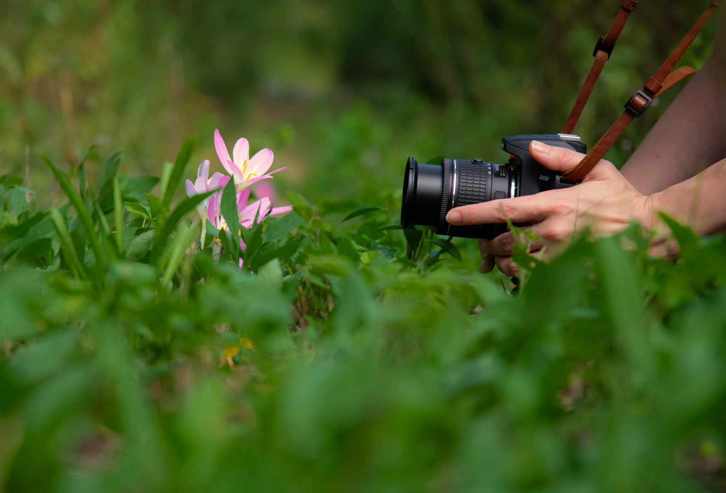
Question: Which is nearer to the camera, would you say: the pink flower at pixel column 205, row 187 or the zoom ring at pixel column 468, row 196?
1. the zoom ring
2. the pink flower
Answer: 2

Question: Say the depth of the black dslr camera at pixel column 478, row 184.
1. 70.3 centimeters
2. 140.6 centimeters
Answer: 1

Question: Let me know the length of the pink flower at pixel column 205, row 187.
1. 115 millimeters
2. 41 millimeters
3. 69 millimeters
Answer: 3

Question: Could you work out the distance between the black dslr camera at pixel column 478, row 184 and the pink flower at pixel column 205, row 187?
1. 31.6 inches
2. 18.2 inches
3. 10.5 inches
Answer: 3

